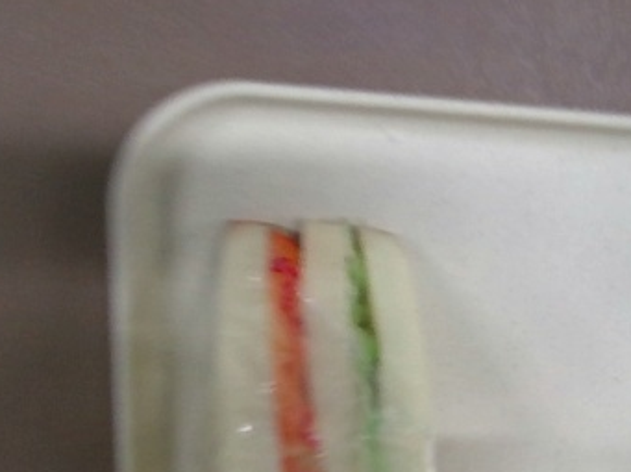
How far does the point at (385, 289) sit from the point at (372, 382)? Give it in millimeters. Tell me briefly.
The distance separating the point at (372, 382) and the point at (385, 289) is roughly 30 millimeters.
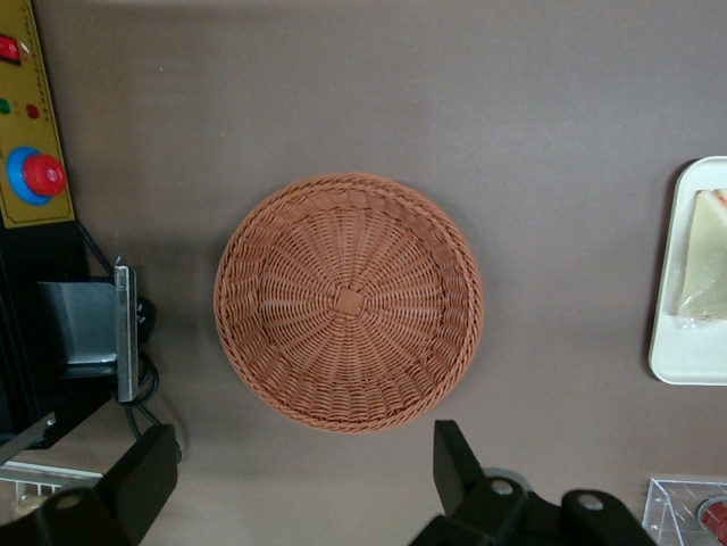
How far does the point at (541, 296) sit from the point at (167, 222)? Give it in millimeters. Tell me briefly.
The distance separating the point at (167, 222) and the point at (541, 296) is roughly 450 millimeters.
